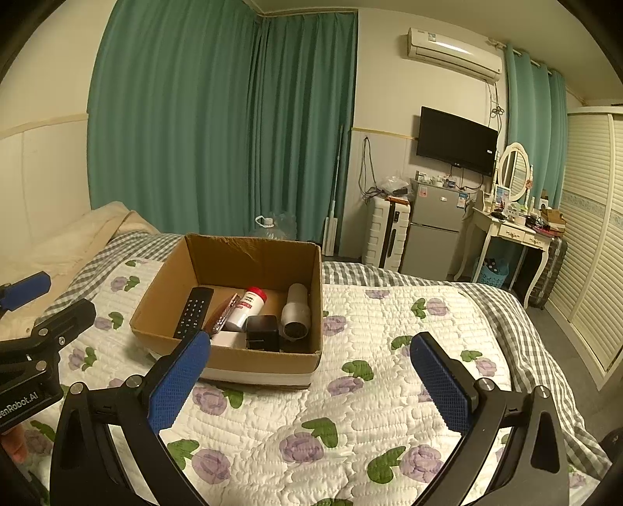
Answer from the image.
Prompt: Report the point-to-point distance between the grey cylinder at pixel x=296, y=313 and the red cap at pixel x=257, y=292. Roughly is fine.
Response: 0.08 m

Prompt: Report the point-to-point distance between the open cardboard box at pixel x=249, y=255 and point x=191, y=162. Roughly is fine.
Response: 1.32 m

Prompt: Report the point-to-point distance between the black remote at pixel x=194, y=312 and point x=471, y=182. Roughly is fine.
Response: 2.18 m

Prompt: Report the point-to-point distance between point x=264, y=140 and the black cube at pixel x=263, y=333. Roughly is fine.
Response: 2.14 m

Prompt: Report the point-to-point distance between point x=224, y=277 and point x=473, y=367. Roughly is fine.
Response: 0.43 m

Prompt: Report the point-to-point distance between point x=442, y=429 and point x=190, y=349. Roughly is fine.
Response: 0.25 m

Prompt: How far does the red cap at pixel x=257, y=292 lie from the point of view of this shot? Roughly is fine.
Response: 0.37 m

